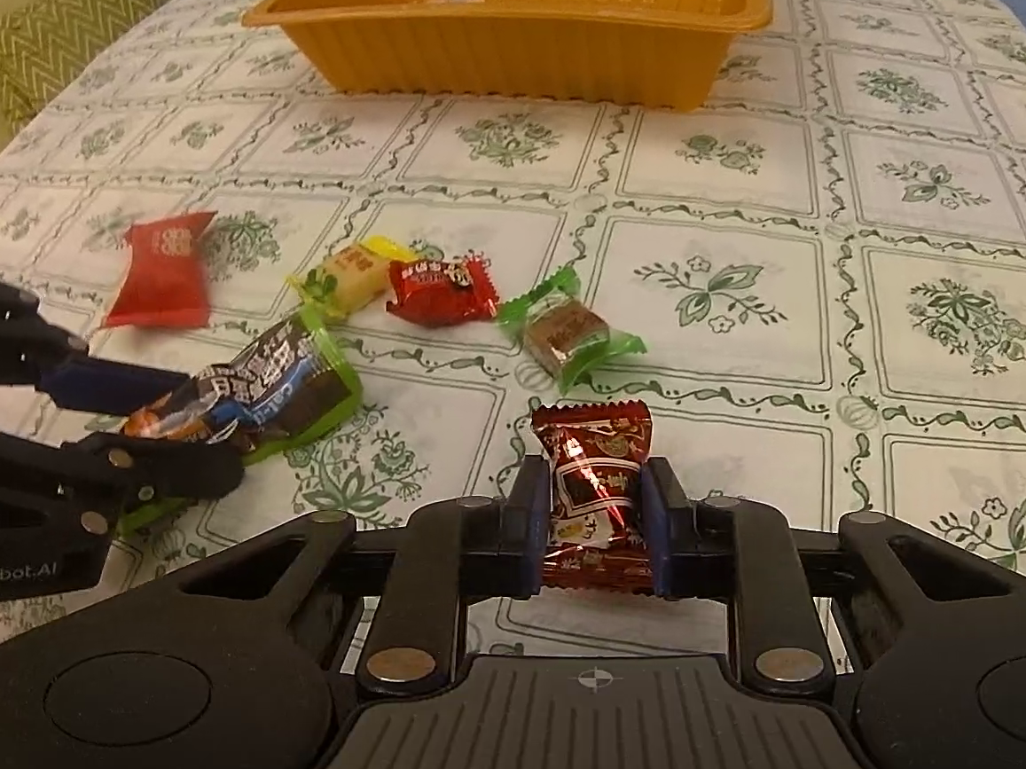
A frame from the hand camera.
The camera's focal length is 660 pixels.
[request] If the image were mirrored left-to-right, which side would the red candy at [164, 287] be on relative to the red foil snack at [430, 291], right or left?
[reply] right
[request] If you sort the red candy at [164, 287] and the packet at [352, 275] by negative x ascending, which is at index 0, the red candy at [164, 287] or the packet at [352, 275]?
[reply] the packet
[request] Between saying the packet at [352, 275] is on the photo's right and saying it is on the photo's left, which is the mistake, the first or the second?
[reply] the first
